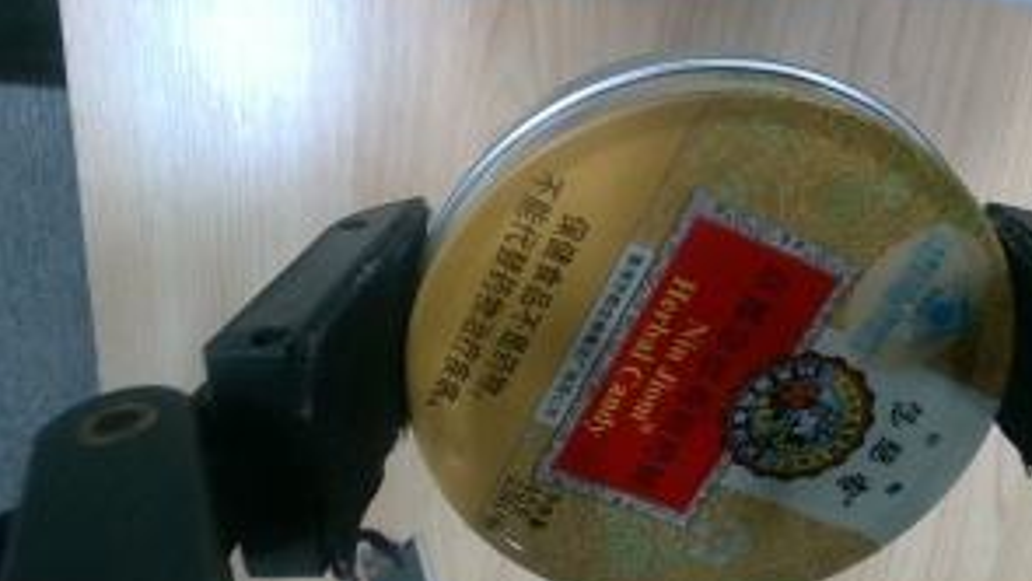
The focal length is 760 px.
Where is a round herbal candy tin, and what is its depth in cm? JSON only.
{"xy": [711, 344], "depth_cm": 8.2}
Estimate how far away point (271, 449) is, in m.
0.07
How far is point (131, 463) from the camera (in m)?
0.06
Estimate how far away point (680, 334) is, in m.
0.08
